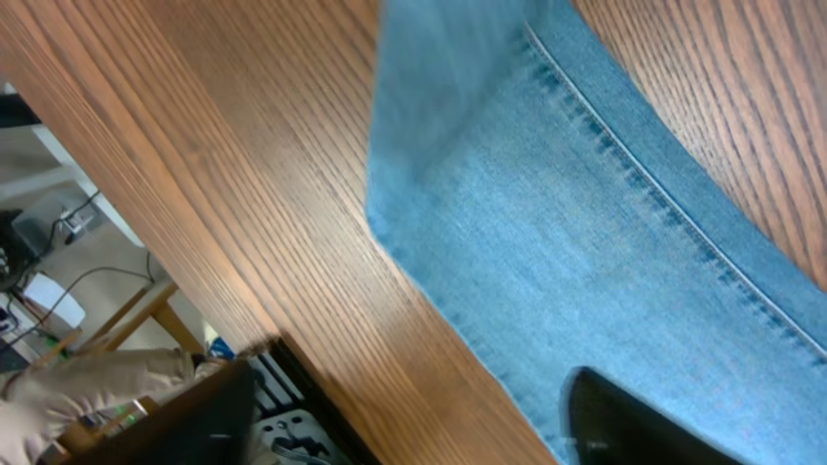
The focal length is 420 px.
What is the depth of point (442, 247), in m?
0.28
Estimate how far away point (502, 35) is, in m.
0.21
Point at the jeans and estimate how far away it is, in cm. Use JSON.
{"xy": [570, 239], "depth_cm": 25.1}
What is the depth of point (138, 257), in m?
1.52
